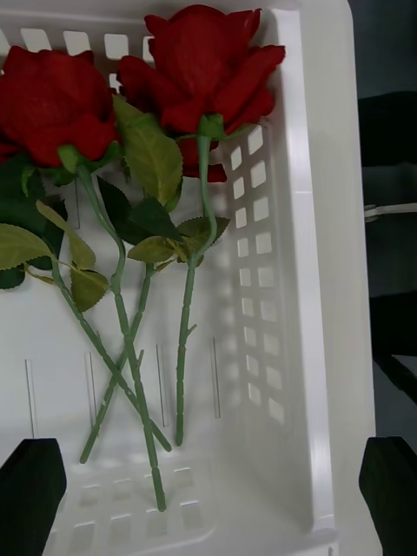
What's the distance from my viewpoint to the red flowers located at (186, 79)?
approx. 7.6 inches

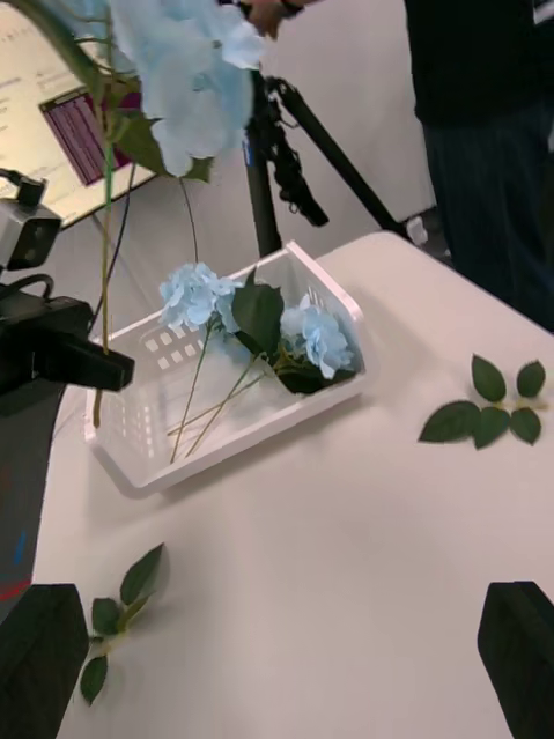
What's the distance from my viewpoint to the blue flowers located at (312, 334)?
approx. 21.5 inches

